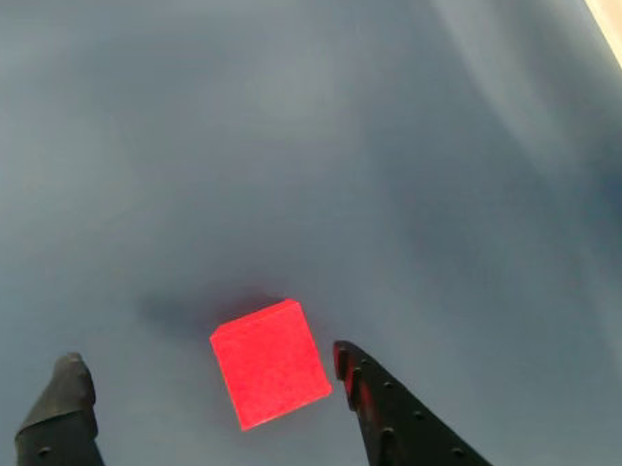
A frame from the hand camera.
(1) Work out how far the surface at (57, 301) is from the camera's viewpoint. (in cm) A rough figure will do. Don't use digits.
Solution: Fourteen centimetres
(2) Tell me how far into the scene the surface at (4, 248) sits, measured from the camera. (in cm) A rough figure will do. Don't use digits.
Solution: Fourteen centimetres
(3) Give me the range from the camera to the surface at (154, 300). (in cm) A rough figure will do. Don't use digits.
Solution: Fifteen centimetres
(4) What distance is the surface at (362, 314) from the camera at, in cm? A rough figure will do. Don't use digits.
Solution: Sixteen centimetres
(5) Would you say the surface at (517, 378) is behind the surface at (37, 145), depth-wise, from the camera's view?
Solution: Yes
(6) I'd like the distance from the camera to the surface at (389, 294). (in cm) A rough figure will do. Don't use digits.
Solution: Seventeen centimetres
(7) From the surface at (4, 248), how far is the surface at (389, 294), in cm? A rough figure will do. Don't use digits.
Solution: Eighteen centimetres
